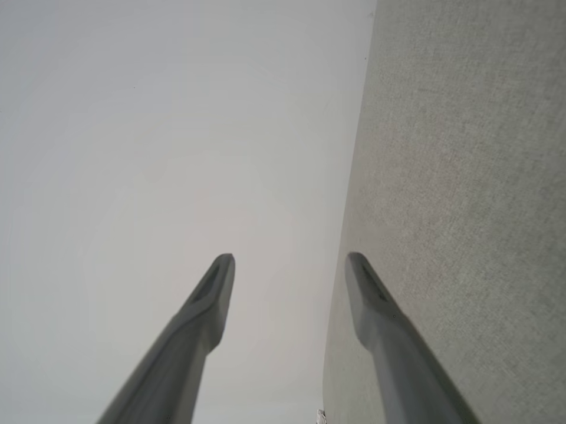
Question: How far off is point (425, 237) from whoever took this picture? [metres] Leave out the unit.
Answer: 0.206

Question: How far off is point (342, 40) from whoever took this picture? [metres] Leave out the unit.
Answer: 0.496

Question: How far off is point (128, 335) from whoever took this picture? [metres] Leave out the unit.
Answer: 0.746

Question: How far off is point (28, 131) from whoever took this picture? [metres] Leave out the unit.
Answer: 0.529

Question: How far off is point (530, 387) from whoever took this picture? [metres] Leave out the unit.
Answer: 0.130

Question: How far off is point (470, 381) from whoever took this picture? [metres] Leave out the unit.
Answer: 0.167

